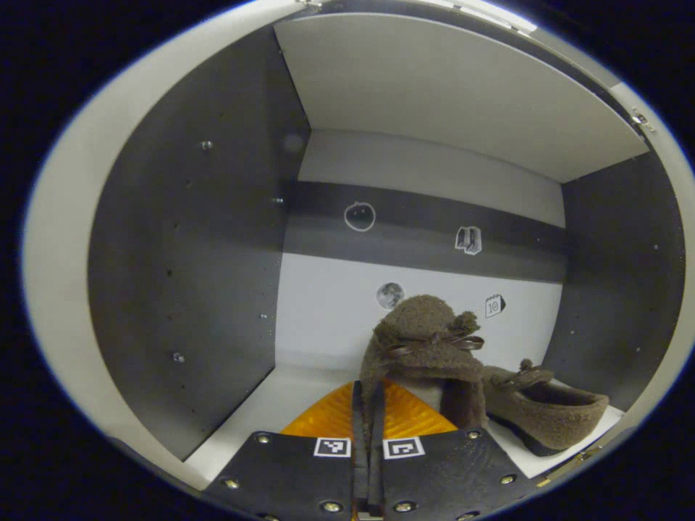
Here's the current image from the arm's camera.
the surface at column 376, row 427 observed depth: 74 mm
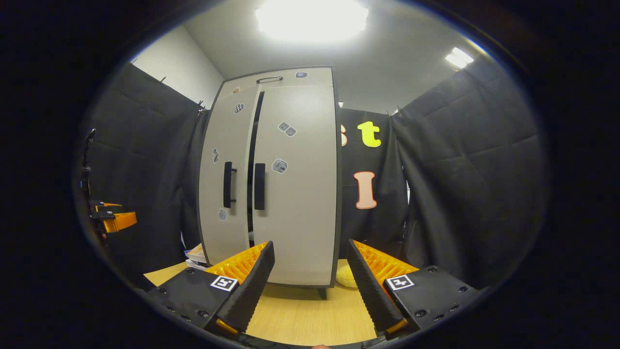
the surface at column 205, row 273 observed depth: 63 mm
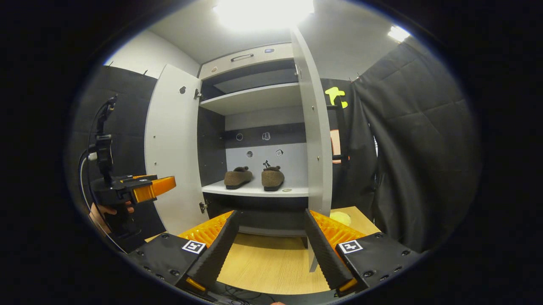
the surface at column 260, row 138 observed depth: 782 mm
